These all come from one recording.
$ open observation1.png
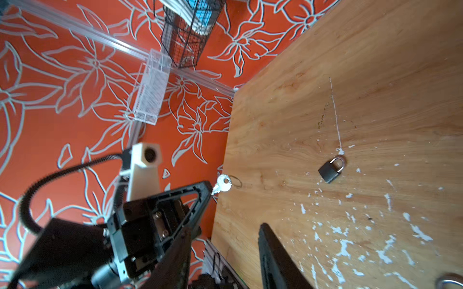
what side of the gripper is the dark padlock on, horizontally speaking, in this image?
right
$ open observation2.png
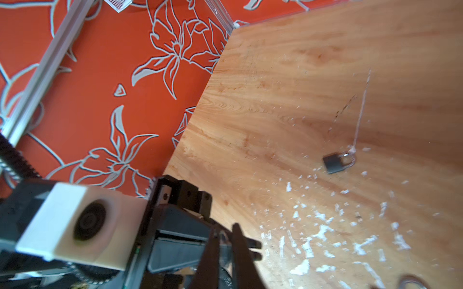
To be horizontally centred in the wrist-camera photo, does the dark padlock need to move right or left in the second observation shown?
left
